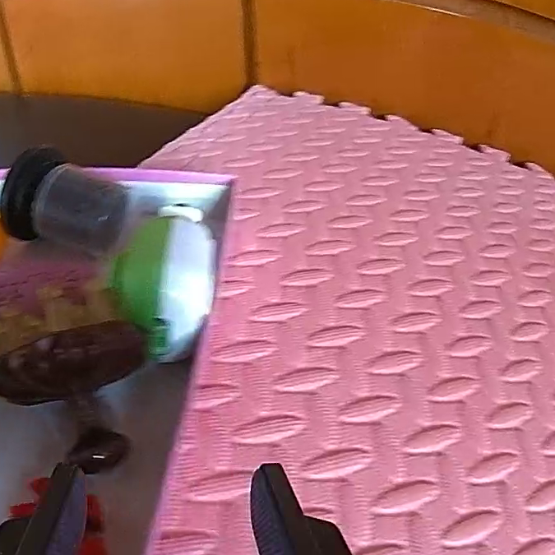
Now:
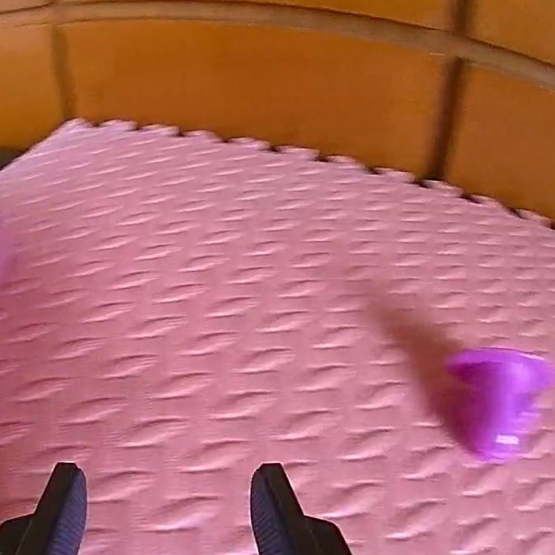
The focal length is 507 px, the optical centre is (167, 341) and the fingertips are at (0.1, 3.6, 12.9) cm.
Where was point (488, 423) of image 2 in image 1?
out of view
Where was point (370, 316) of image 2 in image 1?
out of view
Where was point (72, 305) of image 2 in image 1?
[323, 286]
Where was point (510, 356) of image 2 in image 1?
out of view
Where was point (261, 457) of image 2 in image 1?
[529, 471]
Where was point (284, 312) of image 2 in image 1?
[525, 321]
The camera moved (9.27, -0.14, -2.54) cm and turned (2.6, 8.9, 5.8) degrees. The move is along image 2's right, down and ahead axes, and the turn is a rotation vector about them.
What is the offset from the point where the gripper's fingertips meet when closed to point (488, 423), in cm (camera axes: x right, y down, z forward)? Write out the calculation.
Same point in image 1: out of view, so can't triangulate
Depth ≈ 19.4 cm
Right of the camera ≈ 14.5 cm
Down from the camera ≈ 3.7 cm
From the fingertips = (right, down, depth) - fingertips = (14.5, 3.7, 19.4) - (0.1, 3.6, 12.9) = (14.4, 0.1, 6.5) cm
Would closing now pinch that exact spot? no
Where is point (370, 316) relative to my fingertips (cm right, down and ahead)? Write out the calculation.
Same point in image 1: out of view, so can't triangulate
Depth ≈ 27.8 cm
Right of the camera ≈ 11.8 cm
Down from the camera ≈ -1.5 cm
From the fingertips = (right, down, depth) - fingertips = (11.8, -1.5, 27.8) - (0.1, 3.6, 12.9) = (11.7, -5.1, 14.9) cm
Would closing now pinch that exact spot? no
